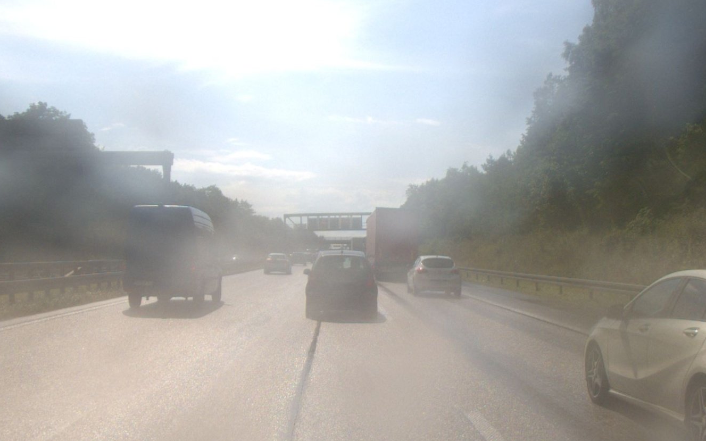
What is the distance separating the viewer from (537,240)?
195 feet

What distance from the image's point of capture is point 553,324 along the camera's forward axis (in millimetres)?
19420

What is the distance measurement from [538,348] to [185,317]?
9.23 metres

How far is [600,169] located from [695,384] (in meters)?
43.9

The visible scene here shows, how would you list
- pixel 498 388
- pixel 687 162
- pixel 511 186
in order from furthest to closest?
1. pixel 511 186
2. pixel 687 162
3. pixel 498 388

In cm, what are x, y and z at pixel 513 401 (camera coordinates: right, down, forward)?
(168, 181, 894)

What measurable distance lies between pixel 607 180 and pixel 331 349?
110ft

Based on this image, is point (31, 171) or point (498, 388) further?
point (31, 171)

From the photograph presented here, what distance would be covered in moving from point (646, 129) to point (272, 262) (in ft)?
92.9

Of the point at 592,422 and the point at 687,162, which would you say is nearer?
the point at 592,422

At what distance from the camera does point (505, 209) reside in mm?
76578

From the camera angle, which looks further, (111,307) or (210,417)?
(111,307)

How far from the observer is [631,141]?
139 feet

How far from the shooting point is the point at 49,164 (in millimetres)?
47292

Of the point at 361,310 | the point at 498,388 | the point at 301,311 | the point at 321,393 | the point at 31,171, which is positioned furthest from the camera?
the point at 31,171

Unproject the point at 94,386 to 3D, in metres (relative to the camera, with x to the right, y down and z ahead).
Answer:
(-2.96, 1.81, 9.78)

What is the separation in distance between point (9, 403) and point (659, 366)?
612 centimetres

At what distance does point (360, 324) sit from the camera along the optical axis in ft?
62.8

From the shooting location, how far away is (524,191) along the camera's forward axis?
6145cm

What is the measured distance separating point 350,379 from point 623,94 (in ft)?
121

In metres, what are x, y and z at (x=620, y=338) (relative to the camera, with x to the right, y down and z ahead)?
(2.64, 1.11, 8.46)

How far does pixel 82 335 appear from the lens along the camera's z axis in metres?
15.7

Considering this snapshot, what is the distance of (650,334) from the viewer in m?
7.57
